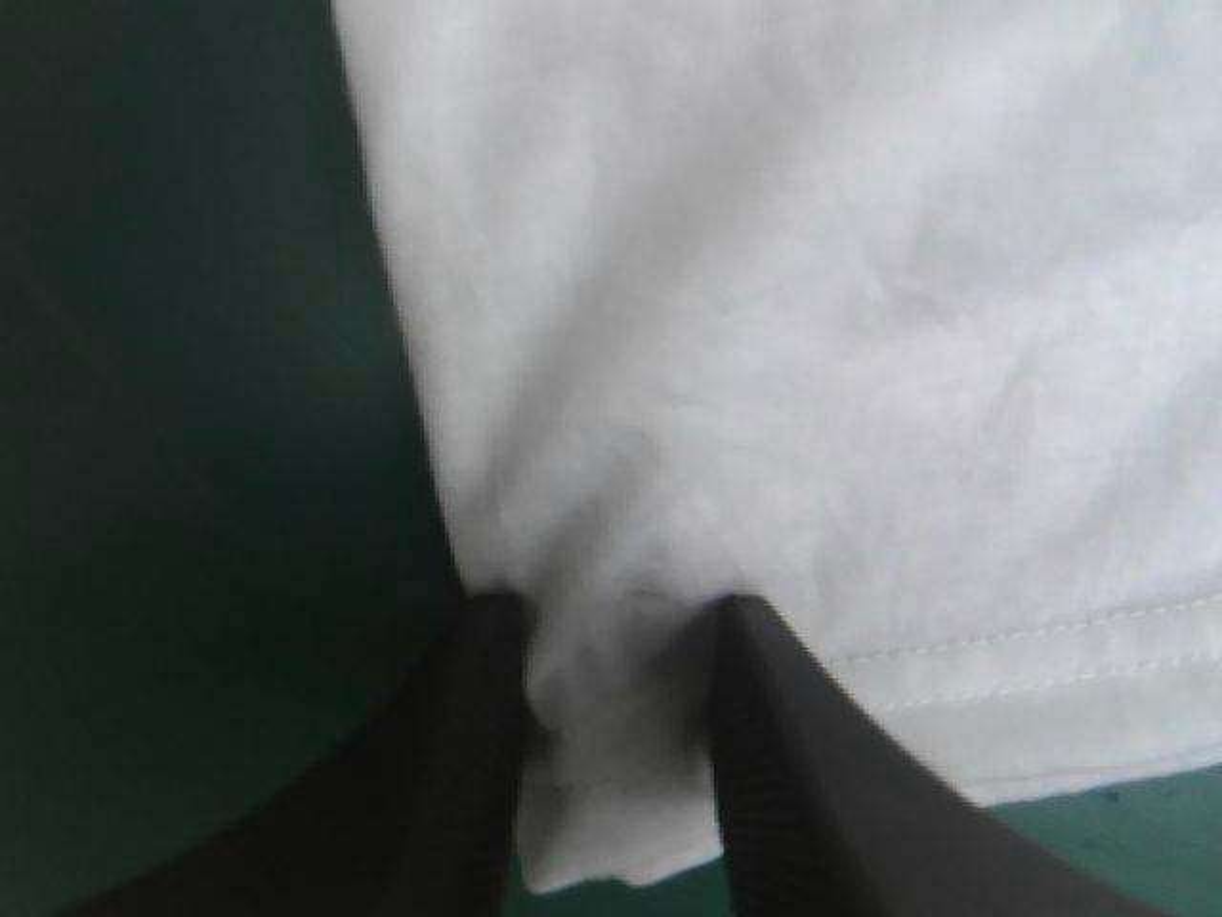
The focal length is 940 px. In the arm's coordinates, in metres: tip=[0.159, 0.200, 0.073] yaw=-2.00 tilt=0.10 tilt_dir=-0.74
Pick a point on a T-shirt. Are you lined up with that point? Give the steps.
T-shirt: at (802, 289)
Where the gripper would land: (619, 662)
Gap right in the picture ≈ 0.019 m
Gap up in the picture ≈ 0.049 m
Picture right, in the arm's axes = (cos(yaw), sin(yaw)) = (cos(-2.00), sin(-2.00)) = (-0.416, -0.909)
Picture up, in the arm's axes = (-sin(yaw), cos(yaw)) = (0.909, -0.416)
Move = gap right * picture right + gap up * picture up = 0.019 * (-0.416, -0.909) + 0.049 * (0.909, -0.416) = (0.037, -0.038) m
New position = tip + move = (0.159, 0.200) + (0.037, -0.038) = (0.196, 0.162) m
Distance to move = sqrt(0.037^2 + (-0.038)^2) = 0.053 m
Lined up (within 0.02 m)? 0.053 >= 0.02, so no
